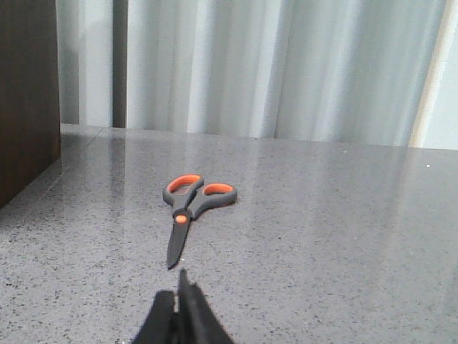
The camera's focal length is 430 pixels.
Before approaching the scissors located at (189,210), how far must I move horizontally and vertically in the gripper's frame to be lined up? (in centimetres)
1.1 right / 8.6 down
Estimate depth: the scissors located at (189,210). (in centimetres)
42.5
